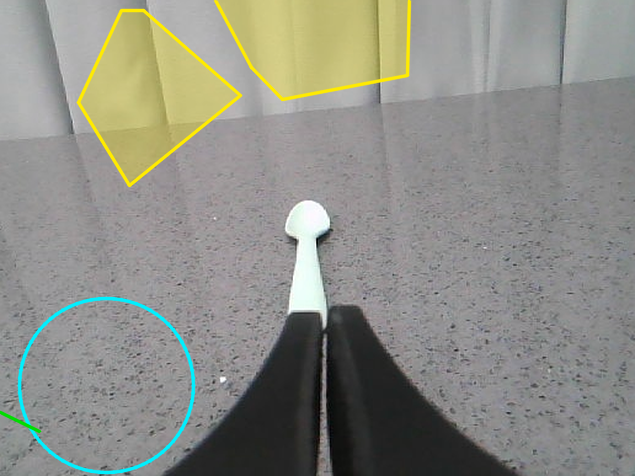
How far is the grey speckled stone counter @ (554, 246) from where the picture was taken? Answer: 15.3 in
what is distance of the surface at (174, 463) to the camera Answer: 10.3 in
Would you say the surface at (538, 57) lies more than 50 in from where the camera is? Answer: no
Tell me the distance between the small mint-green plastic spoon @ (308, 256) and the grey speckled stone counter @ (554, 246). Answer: 6.1 in
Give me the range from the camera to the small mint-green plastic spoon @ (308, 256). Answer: 15.3 in
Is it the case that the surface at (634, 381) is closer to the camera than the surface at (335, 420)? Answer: no
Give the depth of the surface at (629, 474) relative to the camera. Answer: 9.2 in
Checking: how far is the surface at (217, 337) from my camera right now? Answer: 13.3 in
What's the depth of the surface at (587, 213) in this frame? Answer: 16.8 in
